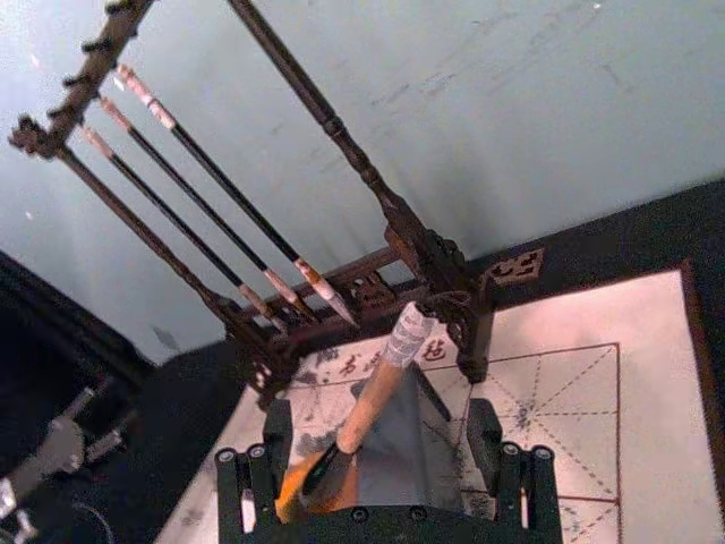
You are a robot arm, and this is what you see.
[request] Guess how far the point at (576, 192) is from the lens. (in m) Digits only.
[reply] 0.376
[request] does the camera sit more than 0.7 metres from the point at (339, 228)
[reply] no
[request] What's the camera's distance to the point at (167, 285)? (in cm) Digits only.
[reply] 76.2
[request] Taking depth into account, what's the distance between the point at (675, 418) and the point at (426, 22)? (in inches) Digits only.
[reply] 11.9
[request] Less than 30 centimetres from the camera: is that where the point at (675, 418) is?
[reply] yes
